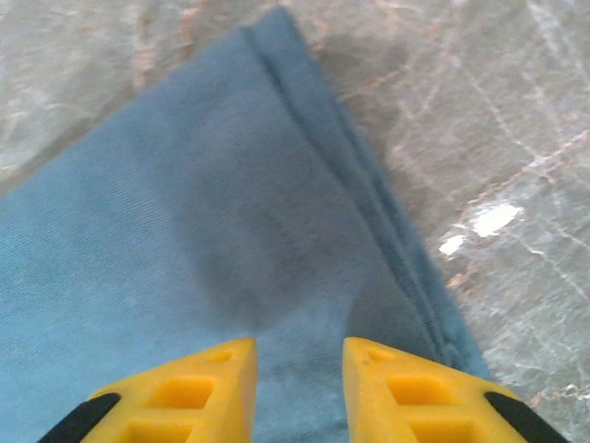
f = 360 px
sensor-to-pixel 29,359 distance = 4.4 inches
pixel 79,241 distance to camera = 3.8 inches
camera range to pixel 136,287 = 3.9 inches
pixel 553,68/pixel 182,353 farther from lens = pixel 182,353
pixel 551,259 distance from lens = 3.6 inches
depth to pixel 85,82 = 3.4 inches
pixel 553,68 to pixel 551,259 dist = 1.8 inches
